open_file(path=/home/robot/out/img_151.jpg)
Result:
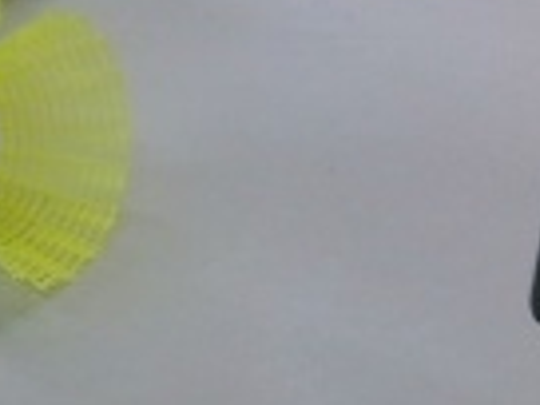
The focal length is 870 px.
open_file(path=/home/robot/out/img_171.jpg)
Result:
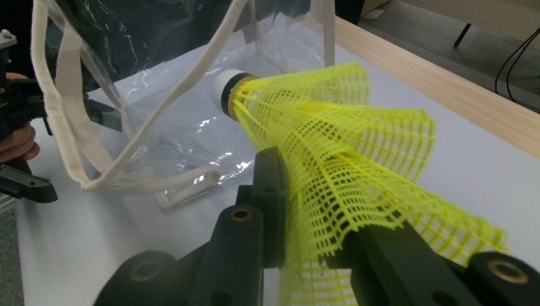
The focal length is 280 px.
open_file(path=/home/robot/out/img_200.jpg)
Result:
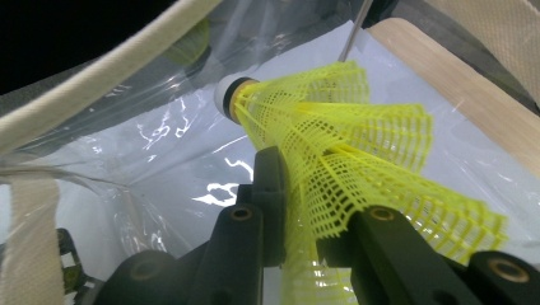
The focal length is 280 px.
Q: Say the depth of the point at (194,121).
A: 301 mm
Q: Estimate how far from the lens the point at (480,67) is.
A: 376 mm
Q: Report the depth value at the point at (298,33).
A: 369 mm
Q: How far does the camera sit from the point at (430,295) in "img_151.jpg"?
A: 227 mm
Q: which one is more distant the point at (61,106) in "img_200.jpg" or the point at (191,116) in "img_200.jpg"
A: The point at (191,116) in "img_200.jpg"
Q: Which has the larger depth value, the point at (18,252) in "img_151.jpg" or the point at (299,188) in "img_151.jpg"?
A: The point at (299,188) in "img_151.jpg"
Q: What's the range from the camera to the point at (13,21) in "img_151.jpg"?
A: 325 mm
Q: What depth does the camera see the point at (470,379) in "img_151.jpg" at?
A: 206 mm
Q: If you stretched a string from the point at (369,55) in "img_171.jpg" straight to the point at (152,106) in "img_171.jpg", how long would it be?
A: 370 mm
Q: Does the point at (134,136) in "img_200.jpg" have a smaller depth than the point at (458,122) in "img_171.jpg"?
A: Yes
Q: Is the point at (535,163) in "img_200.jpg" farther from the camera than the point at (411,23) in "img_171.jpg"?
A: No
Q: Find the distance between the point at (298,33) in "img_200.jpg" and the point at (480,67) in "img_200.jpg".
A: 254 mm
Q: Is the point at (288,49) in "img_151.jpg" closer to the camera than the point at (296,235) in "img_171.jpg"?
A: No
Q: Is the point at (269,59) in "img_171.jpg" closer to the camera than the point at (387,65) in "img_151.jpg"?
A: No
